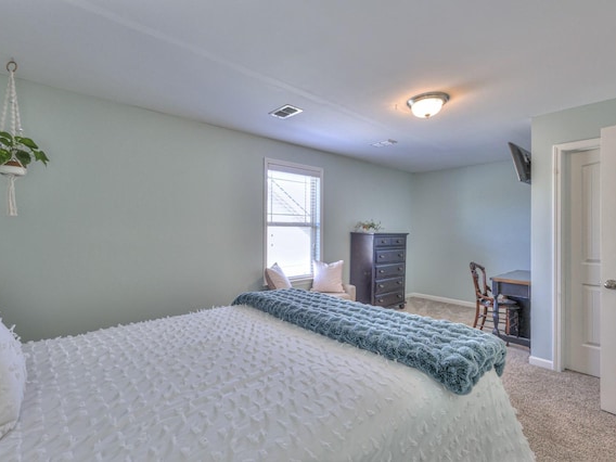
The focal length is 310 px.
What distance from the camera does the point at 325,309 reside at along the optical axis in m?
2.01

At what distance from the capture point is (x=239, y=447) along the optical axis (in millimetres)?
854

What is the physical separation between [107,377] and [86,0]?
6.10 feet

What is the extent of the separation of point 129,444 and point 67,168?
2.55 meters

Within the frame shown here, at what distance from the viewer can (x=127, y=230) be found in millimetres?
2866

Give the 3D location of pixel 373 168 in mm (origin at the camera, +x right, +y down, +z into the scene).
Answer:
(1135, -1084, 5401)

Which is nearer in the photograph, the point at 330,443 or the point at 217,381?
the point at 330,443

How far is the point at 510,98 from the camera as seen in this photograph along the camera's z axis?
273 cm

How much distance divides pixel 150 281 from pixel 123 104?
1681mm

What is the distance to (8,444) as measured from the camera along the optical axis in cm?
84

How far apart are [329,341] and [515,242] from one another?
461 centimetres

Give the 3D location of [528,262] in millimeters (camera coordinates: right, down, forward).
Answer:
(3402, 494, 4841)

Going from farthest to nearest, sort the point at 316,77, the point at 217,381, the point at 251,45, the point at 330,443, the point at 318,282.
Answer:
the point at 318,282, the point at 316,77, the point at 251,45, the point at 217,381, the point at 330,443

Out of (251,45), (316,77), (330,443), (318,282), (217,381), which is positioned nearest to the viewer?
(330,443)

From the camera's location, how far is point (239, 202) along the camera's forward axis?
3.66m

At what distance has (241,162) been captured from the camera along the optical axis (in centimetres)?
368

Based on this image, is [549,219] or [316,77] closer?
[316,77]

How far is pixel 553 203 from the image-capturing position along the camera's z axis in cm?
304

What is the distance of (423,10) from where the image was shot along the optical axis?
5.49 ft

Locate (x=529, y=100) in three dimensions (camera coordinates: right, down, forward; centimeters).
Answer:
(196, -116, 277)

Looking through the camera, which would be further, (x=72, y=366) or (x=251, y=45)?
(x=251, y=45)

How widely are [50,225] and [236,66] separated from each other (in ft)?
6.48

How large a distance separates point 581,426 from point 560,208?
6.09ft
